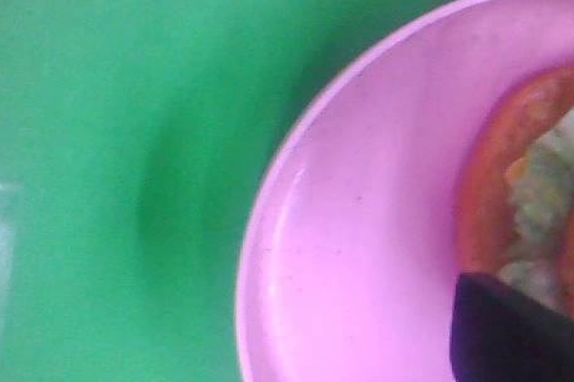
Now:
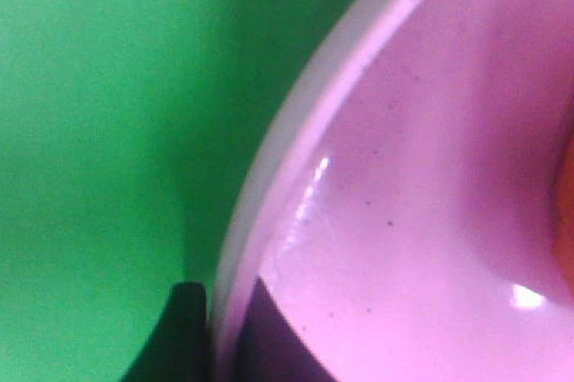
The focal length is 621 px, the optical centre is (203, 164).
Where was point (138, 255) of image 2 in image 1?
[230, 210]
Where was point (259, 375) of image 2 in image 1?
on the gripper
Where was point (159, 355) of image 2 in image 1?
on the gripper
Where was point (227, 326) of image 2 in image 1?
on the gripper
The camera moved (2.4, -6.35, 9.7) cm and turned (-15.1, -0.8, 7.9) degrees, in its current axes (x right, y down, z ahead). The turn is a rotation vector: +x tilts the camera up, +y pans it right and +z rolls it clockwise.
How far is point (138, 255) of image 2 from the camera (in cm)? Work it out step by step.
Match in image 1: (230, 210)
Lens distortion: small
Corrected for the turn = (230, 210) rotated by (15.1, 0.8, -7.9) degrees = (234, 40)
Shift in y = 40 - 255 = -215 px
Pixels from centre = 40 - 164 = -124 px
Depth = (focal length · move down - pixels from centre · move ahead) / shift = (621 · (-6.35) - (-124) · 9.7) / (-215) = (-3943.35 - (-1202.8)) / (-215) = -2740.55 / (-215) = 12.7 cm
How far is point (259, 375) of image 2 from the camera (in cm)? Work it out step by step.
Match in image 1: it moves with the camera, so can't triangulate
Depth ≈ 8.5 cm
